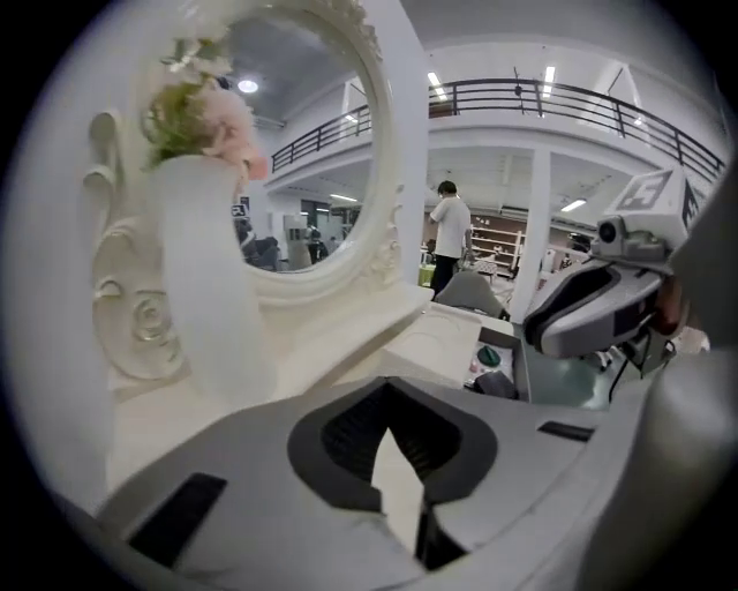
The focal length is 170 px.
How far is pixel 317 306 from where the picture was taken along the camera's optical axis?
322 mm

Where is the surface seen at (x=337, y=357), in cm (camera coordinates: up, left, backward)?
(-10.2, 6.2, -24.6)

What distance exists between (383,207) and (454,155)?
279.5cm

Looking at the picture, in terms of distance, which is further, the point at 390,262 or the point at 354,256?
the point at 390,262

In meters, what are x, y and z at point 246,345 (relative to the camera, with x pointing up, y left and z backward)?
(-0.055, 0.130, -0.142)

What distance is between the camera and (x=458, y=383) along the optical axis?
0.213m

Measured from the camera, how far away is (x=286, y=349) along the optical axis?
0.802 feet

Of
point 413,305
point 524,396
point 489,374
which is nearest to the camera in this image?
point 524,396

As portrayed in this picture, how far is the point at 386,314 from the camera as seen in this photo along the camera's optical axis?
0.388 metres

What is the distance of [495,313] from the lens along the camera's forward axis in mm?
1058

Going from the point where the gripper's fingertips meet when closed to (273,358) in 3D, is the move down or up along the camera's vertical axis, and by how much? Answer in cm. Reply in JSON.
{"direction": "down", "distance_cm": 3.5}

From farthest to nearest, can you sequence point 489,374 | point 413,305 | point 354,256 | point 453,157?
point 453,157
point 413,305
point 354,256
point 489,374

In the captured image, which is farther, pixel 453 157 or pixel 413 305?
pixel 453 157

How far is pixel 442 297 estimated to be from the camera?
1191 millimetres

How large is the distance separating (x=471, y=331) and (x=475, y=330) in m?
0.014

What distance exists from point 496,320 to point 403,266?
0.393m

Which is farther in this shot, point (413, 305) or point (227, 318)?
point (413, 305)

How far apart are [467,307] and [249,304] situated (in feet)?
4.273

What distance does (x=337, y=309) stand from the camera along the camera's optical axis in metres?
0.368

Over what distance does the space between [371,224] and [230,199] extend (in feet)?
1.102

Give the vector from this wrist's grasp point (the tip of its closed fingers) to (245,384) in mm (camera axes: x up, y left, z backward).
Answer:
(-45, 146, -30)

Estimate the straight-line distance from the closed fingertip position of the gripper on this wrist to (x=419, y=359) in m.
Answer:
0.170

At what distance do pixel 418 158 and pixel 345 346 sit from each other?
700 mm

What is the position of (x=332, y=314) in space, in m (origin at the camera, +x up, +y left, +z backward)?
(-0.053, 0.097, -0.355)

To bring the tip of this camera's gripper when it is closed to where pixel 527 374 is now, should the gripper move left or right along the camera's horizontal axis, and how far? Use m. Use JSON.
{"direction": "right", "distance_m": 0.259}

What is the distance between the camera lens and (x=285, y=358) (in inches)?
8.91

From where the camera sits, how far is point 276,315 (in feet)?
0.816
